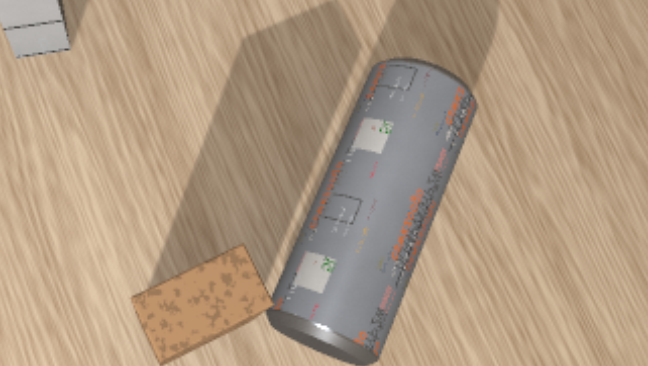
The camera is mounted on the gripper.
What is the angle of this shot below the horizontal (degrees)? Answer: 73°.
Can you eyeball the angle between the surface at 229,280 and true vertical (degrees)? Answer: 90°.
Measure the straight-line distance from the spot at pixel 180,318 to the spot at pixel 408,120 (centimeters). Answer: 13.7 cm.
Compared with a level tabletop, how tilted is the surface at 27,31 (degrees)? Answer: 90°.
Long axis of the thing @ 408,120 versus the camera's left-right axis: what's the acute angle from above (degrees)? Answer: 67°.
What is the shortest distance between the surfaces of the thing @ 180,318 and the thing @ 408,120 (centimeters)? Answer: 0.5 cm.
